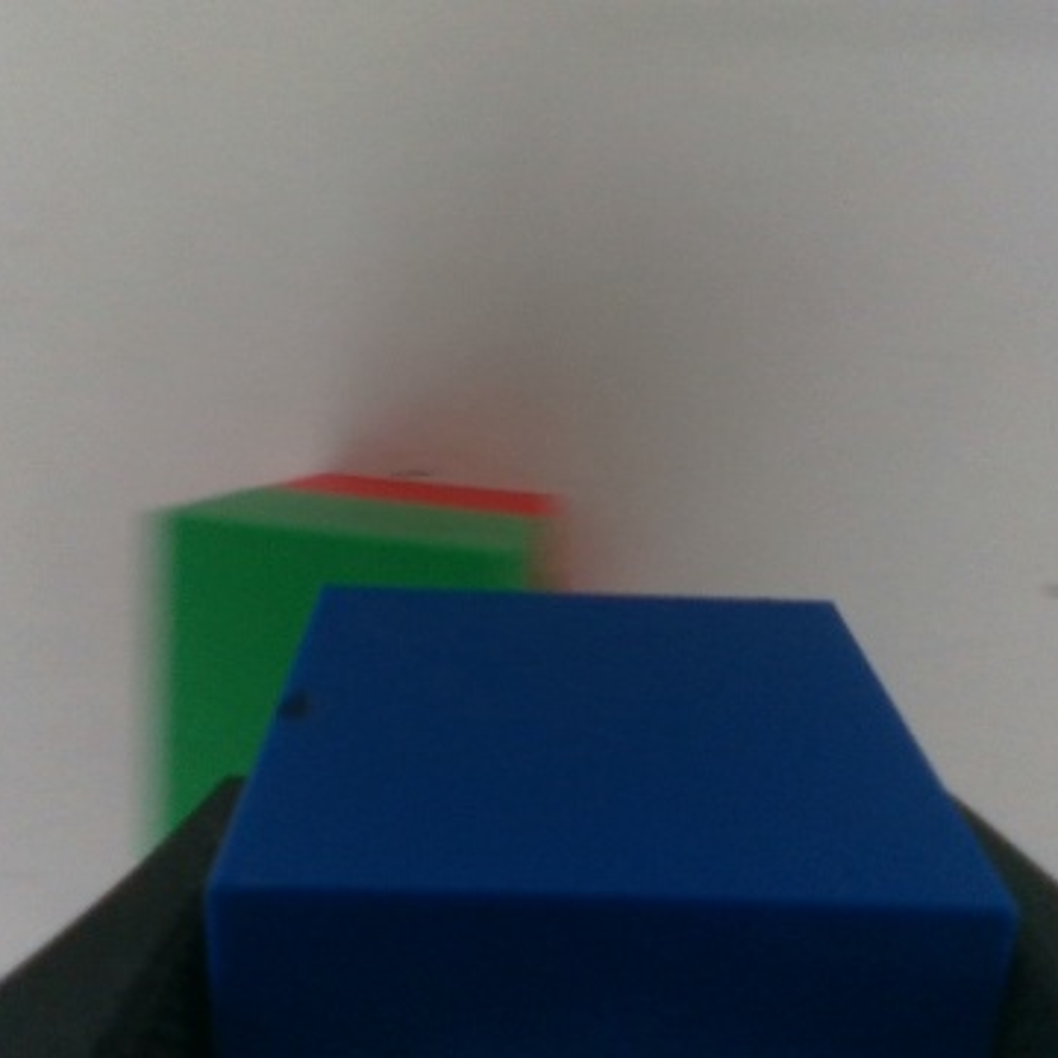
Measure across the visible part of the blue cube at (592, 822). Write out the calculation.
Physical size ≈ 5.7 cm
Edge pixels: (230, 822), (962, 822)
Size in the image = 962 - 230 = 732 px
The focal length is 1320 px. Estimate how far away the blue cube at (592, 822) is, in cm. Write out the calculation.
Distance from the camera = focal length · physical size / size in the image = 1320 · 5.7 / 732 = 10.3 cm
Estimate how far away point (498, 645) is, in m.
0.130
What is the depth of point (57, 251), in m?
0.283
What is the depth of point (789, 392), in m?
0.269
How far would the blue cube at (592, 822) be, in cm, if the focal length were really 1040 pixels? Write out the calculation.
Distance from the camera = focal length · physical size / size in the image = 1040 · 5.7 / 732 = 8.1 cm
